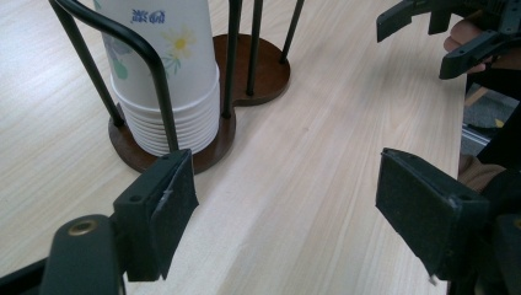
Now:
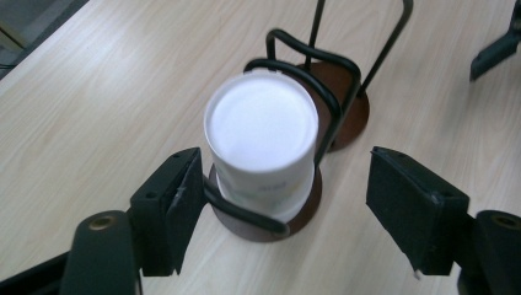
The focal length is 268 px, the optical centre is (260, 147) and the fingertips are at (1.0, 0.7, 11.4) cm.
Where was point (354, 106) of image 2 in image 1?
[276, 69]
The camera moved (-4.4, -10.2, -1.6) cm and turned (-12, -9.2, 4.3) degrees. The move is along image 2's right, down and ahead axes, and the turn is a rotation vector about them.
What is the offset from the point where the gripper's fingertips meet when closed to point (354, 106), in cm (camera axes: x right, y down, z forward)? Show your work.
Match in image 1: (276, 69)
Lens distortion: small
With the camera's turn undone = (276, 69) rotated by (12, 9.2, -4.3) degrees = (315, -2)
Disparity in y = -2 - 106 = -108 px
Pixels from centre = -2 - 147 = -149 px
Depth = (focal length * move down - pixels from centre * move ahead) / disparity = (268 * (-10.2) - (-149) * (-1.6)) / (-108) = (-2733.6 - 238.4) / (-108) = -2972 / (-108) = 27.5 cm
Right of the camera = (x - centre x) * depth / focal length = (354 - 260) * 27.5 / 268 = 9.6 cm
Down from the camera = (y - centre y) * depth / focal length = (106 - 147) * 27.5 / 268 = -4.2 cm
Offset = (right, down, depth) - fingertips = (9.6, -4.2, 27.5) - (1.0, 0.7, 11.4) = (8.6, -4.9, 16.1) cm
Would the fingertips close on that exact spot? no
